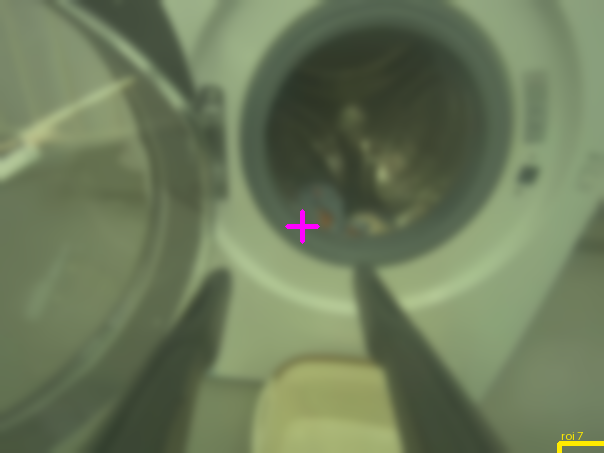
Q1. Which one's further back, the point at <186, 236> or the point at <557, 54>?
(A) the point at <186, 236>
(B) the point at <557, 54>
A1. B

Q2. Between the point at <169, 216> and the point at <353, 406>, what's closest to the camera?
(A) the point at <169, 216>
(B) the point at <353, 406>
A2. A

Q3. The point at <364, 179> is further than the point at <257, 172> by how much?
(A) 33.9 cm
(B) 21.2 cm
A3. A

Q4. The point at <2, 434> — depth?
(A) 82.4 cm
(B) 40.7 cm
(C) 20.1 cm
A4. C

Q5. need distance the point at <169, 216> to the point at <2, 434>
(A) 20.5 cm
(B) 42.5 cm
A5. A

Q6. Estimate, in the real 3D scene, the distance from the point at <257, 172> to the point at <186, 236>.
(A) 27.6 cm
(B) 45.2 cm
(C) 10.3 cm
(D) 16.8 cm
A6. D

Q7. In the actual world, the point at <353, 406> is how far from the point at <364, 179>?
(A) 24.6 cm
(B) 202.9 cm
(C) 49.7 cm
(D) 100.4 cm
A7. C

